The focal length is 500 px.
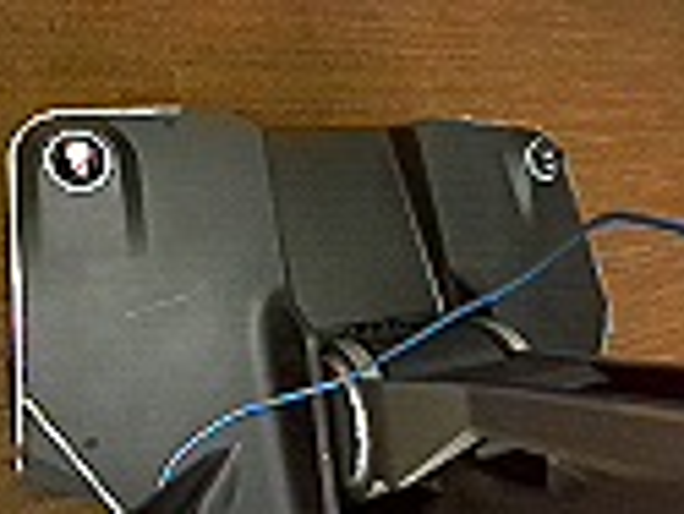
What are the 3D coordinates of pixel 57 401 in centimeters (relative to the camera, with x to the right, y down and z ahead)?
(-22.0, 11.2, 36.9)

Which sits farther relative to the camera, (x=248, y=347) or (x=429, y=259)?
(x=429, y=259)

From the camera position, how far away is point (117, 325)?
39.8 centimetres

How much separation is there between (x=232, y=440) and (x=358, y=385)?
4.61 inches

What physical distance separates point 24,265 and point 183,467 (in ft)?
0.671

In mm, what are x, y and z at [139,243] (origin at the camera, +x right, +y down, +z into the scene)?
(-176, -12, 420)

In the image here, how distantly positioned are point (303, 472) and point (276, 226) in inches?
8.62

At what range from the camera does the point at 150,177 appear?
1.432ft

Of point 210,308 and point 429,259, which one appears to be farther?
point 429,259

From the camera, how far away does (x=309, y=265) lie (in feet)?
1.683

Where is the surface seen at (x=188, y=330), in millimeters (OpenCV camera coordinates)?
(-131, 63, 416)

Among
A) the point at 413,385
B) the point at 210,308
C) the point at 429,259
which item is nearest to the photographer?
the point at 413,385

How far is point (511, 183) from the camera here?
2.066ft

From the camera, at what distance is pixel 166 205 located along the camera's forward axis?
17.20 inches

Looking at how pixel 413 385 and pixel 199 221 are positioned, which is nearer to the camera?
pixel 413 385

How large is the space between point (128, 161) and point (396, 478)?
34.1cm

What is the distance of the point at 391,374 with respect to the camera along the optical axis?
14.73 inches

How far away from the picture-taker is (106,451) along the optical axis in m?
0.373

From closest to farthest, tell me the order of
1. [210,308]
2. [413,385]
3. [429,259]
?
[413,385]
[210,308]
[429,259]

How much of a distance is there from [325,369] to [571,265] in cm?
39.3

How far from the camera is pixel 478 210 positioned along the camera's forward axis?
595mm

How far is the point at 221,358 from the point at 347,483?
0.143 m

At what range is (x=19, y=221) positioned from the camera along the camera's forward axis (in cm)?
38.4
